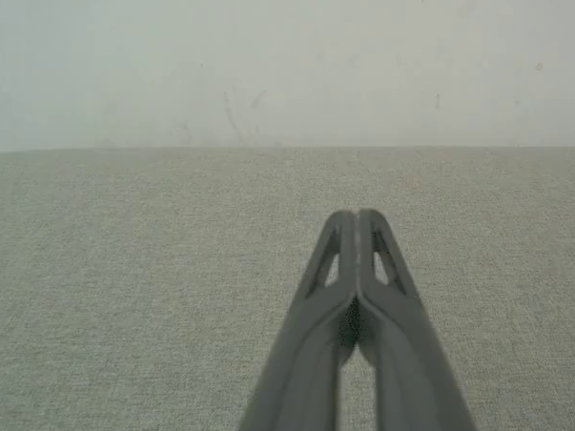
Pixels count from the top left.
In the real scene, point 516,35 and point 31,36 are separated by 59 cm, point to point.
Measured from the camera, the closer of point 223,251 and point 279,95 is point 223,251.
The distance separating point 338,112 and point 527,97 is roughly 25 cm.
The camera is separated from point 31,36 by 59 cm.
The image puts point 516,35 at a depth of 53 cm.
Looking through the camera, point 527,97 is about 57 cm away.
